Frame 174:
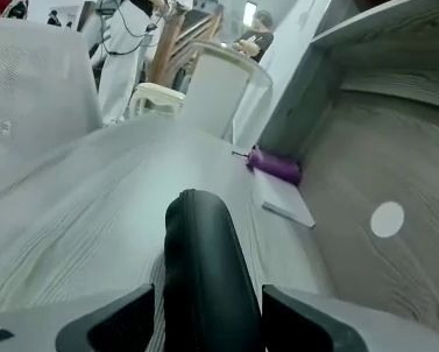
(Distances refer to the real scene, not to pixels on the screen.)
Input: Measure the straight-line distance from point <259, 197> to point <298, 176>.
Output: 0.178 meters.
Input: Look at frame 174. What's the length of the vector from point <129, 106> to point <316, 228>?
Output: 1.575 meters.
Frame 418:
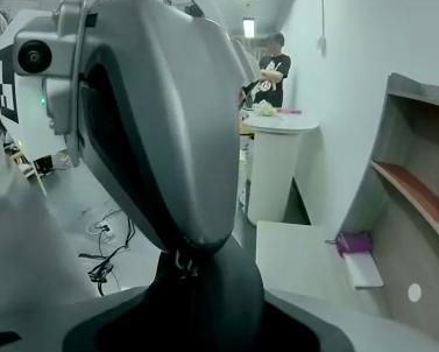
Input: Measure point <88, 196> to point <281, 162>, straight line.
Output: 2.035 meters.
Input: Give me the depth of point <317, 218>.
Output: 1.175 meters.
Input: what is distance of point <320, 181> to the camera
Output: 1.221 meters.
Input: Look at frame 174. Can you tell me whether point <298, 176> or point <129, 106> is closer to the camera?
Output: Point <298, 176>.
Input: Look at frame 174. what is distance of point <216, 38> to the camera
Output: 3.468 meters.
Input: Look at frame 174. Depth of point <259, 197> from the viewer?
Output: 0.321 meters.
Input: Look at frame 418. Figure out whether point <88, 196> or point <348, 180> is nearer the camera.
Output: Point <348, 180>.
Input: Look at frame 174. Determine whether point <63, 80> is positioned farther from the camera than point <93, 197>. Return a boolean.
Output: True
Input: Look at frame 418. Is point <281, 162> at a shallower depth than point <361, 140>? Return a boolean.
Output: False
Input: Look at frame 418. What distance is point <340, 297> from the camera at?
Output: 0.409 meters.
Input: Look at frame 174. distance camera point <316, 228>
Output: 0.307 meters.
